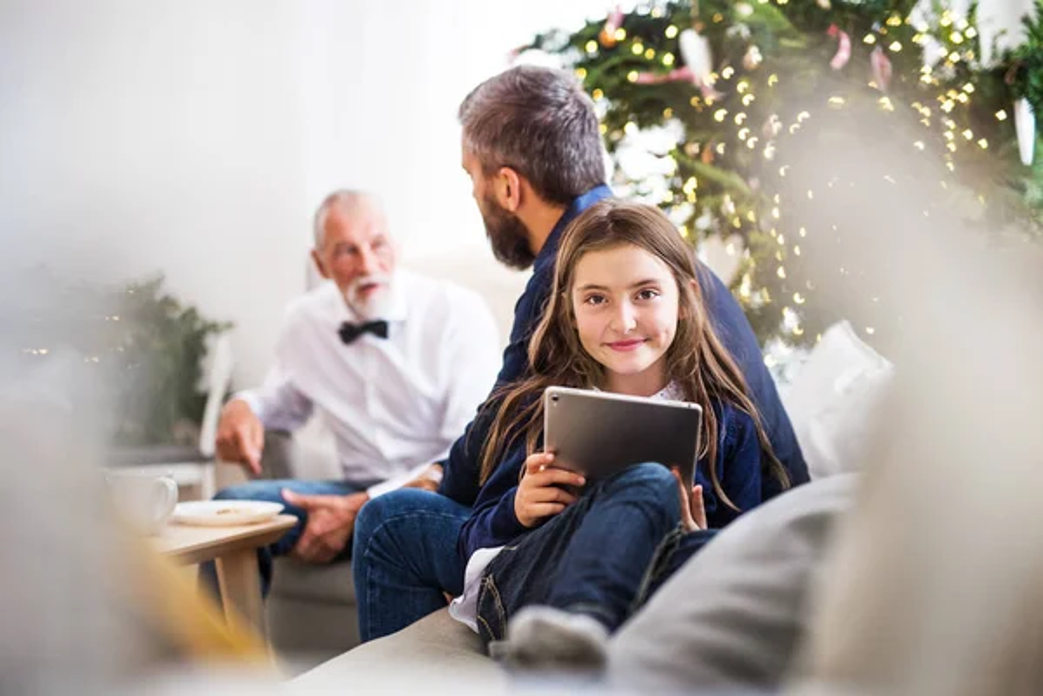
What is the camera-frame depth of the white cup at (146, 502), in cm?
127.1
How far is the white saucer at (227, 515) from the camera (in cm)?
144.2
